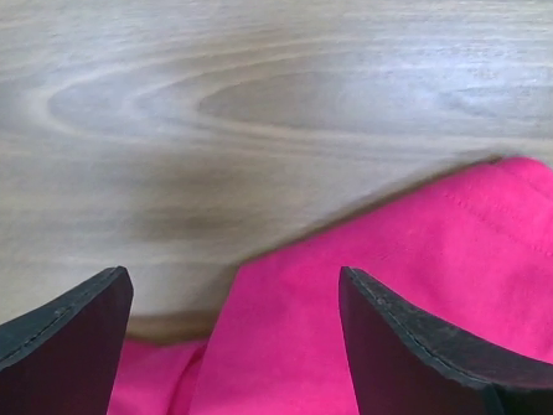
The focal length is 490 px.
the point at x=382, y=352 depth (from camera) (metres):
0.100
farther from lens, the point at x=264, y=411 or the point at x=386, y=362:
point at x=264, y=411
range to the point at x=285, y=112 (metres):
0.192
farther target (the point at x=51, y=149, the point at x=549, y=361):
point at x=549, y=361
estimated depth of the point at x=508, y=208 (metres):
0.204
